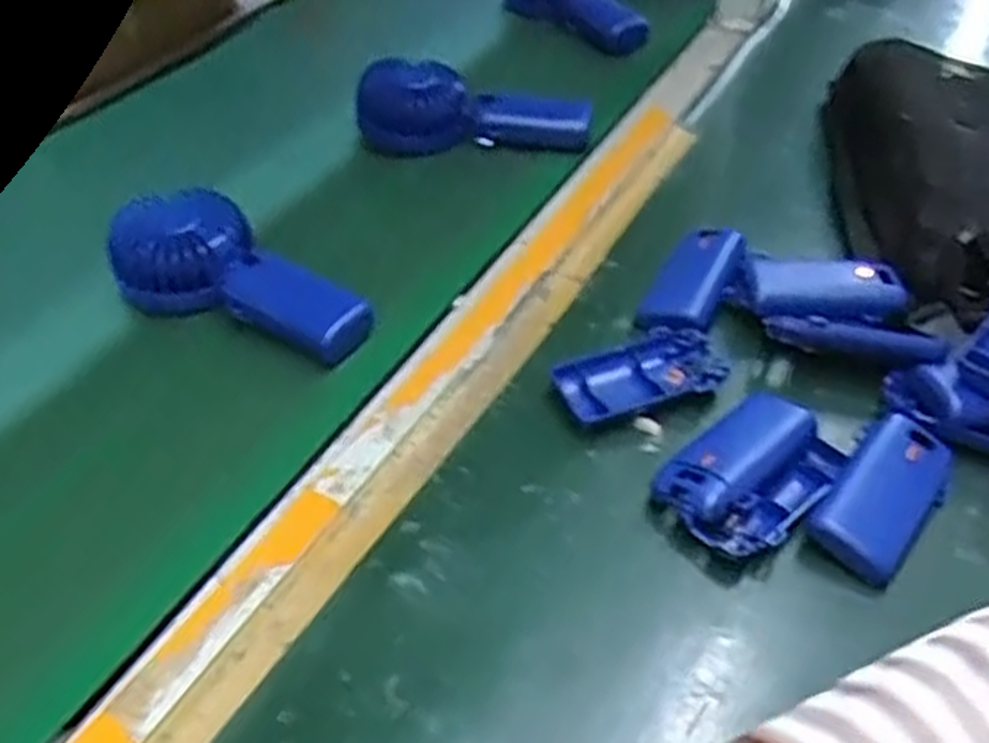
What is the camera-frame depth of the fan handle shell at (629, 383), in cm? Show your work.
Opposite edges: (565, 406), (724, 361)
True size parallel to the image plane ≈ 9.1 cm
Size in the image = √((724 - 565)² + (406 - 361)²) = 165 px
Focal length ≈ 920 px
Distance from the camera = focal length × true size / size in the image = 920 × 9.1 / 165 = 50.7 cm
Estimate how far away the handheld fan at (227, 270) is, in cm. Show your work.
Opposite edges: (108, 232), (374, 310)
True size parallel to the image plane ≈ 16.5 cm
Size in the image = √((374 - 108)² + (310 - 232)²) = 277 px
Distance from the camera = focal length × true size / size in the image = 920 × 16.5 / 277 = 54.8 cm
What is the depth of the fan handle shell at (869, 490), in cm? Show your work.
Opposite edges: (930, 433), (839, 563)
True size parallel to the image plane ≈ 7.6 cm
Size in the image = √((930 - 839)² + (563 - 433)²) = 159 px
Distance from the camera = focal length × true size / size in the image = 920 × 7.6 / 159 = 44.0 cm
